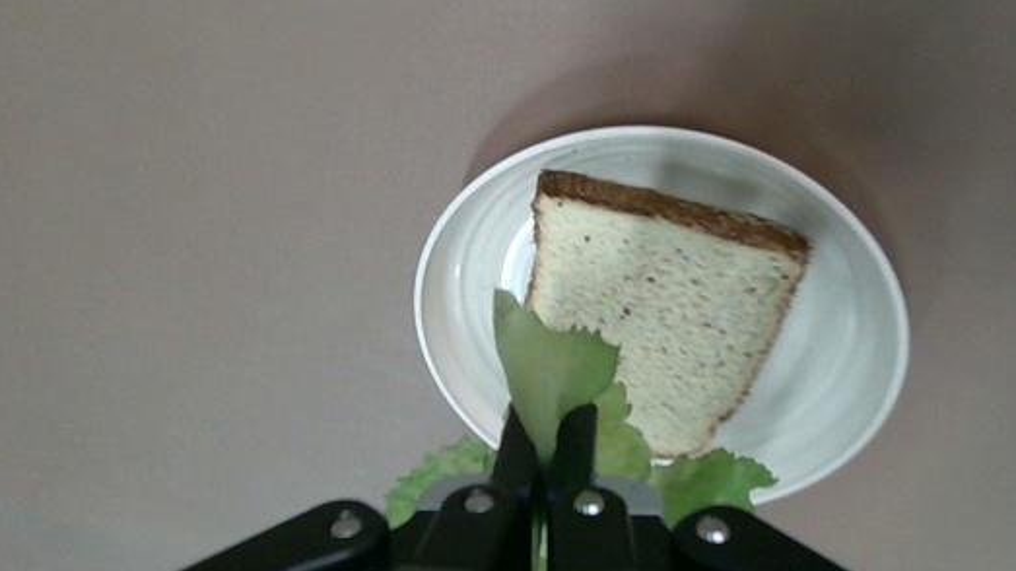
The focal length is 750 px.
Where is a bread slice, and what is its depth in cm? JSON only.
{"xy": [686, 282], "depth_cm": 29.6}
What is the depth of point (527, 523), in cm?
12.9
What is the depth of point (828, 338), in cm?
31.0
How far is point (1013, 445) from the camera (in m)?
0.33
